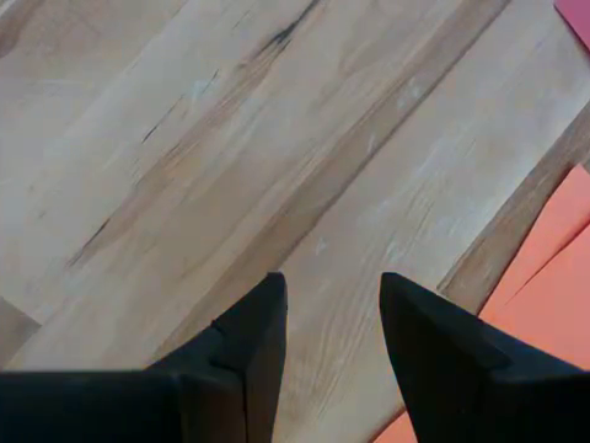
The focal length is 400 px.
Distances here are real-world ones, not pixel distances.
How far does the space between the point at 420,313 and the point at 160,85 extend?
14.4 centimetres

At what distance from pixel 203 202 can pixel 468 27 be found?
0.510ft

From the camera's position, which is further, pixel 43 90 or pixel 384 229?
pixel 384 229

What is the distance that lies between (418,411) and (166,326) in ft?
0.421

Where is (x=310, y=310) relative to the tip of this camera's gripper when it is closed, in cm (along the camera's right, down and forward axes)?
(-0.5, 2.3, 8.3)

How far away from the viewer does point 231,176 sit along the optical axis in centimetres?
17.9

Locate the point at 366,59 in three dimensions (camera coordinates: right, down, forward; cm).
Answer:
(3.4, -7.6, 18.7)

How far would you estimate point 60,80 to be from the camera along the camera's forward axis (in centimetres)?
16.2

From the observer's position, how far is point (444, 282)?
0.205m

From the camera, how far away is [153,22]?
0.167 m

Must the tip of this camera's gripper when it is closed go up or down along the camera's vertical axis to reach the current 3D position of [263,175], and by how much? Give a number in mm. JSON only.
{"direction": "up", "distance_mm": 41}

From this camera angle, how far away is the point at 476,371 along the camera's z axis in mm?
60

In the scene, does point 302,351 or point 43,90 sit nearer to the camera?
point 43,90

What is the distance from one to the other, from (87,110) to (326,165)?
10.4cm

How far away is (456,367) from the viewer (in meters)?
0.066

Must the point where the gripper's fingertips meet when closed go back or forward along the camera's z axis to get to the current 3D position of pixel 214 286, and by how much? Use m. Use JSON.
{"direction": "forward", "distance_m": 0.072}

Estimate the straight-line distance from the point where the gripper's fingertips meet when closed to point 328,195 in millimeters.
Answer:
86

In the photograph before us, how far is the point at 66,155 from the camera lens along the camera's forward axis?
0.540ft

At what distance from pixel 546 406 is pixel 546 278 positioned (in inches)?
8.09

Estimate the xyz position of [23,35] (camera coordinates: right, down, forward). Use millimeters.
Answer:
(-107, -73, 158)

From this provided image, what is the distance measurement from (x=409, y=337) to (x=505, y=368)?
28 mm

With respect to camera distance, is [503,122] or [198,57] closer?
[198,57]

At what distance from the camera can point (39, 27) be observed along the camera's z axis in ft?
0.521

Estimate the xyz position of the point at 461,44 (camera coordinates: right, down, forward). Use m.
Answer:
(0.083, -0.088, 0.196)

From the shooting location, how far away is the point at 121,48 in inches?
6.51
